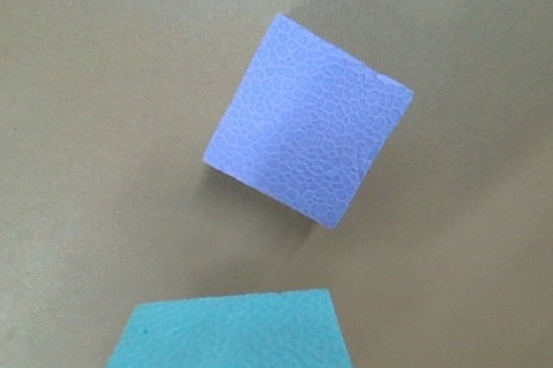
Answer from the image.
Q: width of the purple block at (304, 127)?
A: roughly 56 millimeters
